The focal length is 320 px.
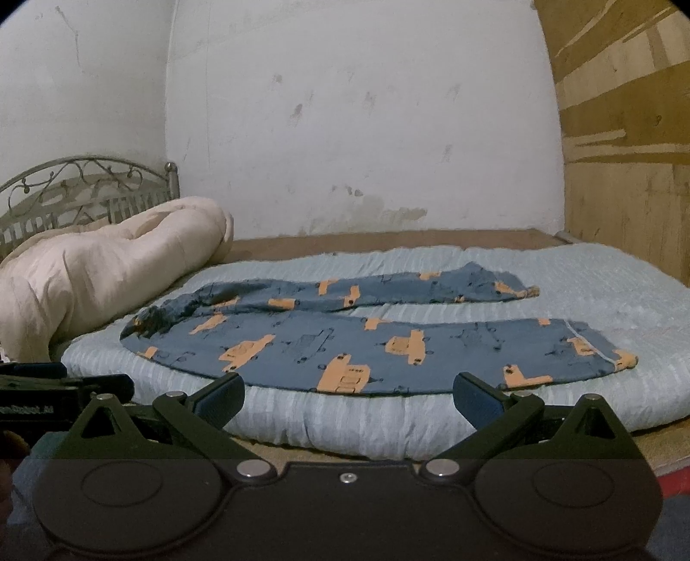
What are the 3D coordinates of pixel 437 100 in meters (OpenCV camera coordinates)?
(0.435, -0.975, 1.350)

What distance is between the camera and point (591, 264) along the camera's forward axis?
547 millimetres

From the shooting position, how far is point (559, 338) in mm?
274

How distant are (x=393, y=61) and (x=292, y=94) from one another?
57.6cm

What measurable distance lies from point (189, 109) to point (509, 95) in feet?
6.26

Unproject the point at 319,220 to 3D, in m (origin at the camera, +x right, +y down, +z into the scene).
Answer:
(-0.162, -0.407, 1.710)

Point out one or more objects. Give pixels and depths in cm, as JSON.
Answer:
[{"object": "rolled cream comforter", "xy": [108, 268], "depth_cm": 53.8}, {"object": "blue pajama pants", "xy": [345, 341], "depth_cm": 34.0}, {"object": "gathered waistband", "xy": [151, 322], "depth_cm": 42.2}]

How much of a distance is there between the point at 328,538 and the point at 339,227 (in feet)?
5.60

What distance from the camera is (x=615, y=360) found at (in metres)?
0.21

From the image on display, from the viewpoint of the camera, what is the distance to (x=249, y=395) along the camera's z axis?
0.846 ft

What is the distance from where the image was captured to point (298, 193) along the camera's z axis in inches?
66.35

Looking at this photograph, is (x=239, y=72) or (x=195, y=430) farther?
(x=239, y=72)

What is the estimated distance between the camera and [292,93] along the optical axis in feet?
4.93

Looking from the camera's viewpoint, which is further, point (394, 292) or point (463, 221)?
point (463, 221)

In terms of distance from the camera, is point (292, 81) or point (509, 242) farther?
point (292, 81)

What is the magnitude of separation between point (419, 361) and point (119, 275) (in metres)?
0.62

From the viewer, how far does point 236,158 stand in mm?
1700

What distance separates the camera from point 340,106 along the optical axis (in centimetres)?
147.2
